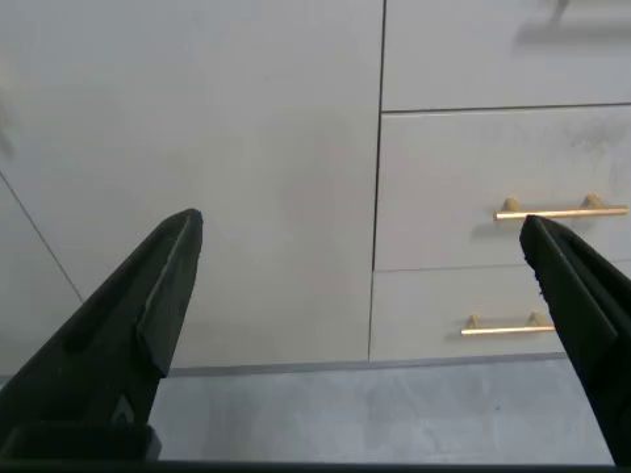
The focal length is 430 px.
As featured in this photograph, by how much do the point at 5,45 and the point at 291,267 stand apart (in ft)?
1.312

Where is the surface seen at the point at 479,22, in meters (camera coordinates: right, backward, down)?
(0.147, -0.376, -0.191)

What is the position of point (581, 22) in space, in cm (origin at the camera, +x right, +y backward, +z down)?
(24.0, -37.3, -19.2)

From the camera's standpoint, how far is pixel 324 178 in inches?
19.86

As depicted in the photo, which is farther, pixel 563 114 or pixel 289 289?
pixel 289 289

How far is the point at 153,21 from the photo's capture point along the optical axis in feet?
1.283

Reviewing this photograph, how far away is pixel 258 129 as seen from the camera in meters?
0.460

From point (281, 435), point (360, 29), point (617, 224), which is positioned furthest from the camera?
point (281, 435)

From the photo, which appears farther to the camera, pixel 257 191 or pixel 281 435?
pixel 281 435

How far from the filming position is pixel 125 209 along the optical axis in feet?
1.805

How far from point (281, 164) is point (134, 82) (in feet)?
0.555

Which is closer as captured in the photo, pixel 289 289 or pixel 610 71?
pixel 610 71

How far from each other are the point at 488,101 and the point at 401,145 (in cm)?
9.8

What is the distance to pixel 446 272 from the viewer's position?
61.6 centimetres

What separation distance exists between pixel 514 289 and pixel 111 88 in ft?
1.940

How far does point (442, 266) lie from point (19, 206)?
559 millimetres

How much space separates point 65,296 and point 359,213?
484 millimetres

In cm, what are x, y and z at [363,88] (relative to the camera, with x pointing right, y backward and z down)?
(4.8, -42.4, -14.7)

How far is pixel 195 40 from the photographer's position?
398 millimetres

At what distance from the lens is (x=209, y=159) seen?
0.490m

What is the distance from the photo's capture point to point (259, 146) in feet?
1.563

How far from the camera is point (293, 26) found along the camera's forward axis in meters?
0.384

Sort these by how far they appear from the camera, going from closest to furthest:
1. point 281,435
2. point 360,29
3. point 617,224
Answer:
point 360,29, point 617,224, point 281,435
